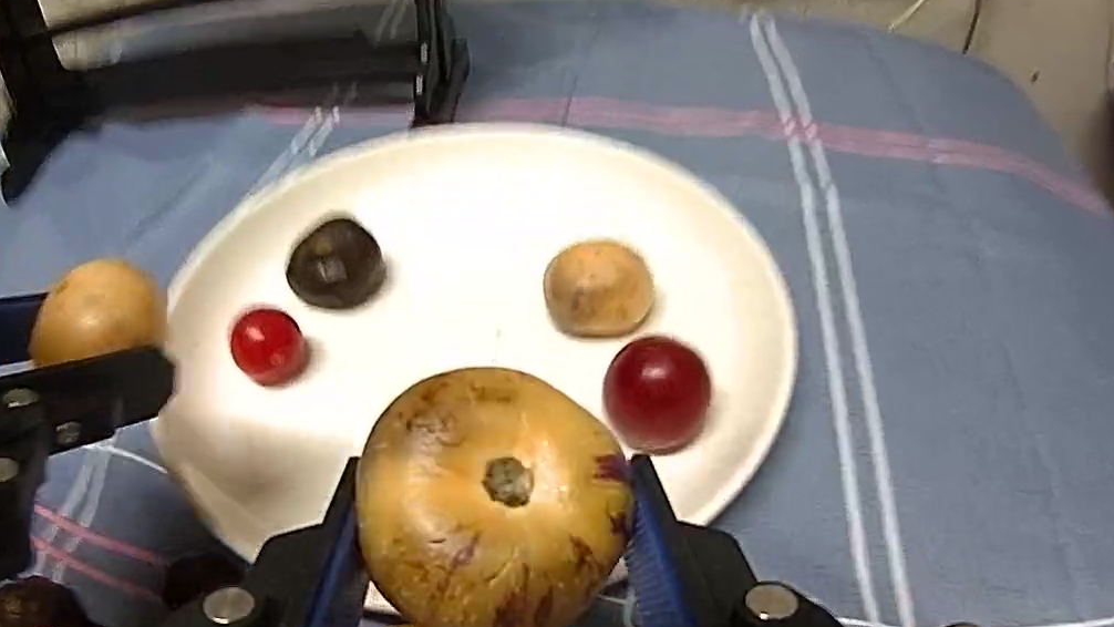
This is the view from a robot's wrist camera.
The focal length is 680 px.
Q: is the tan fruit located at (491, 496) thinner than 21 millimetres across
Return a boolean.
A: False
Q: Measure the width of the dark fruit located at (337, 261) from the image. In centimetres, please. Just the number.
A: 4.2
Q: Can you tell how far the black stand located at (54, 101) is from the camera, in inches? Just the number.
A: 17.8
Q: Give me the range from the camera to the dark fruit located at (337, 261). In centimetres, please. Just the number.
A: 29.1
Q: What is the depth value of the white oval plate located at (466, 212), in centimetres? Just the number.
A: 33.7
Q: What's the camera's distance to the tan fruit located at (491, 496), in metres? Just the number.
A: 0.097
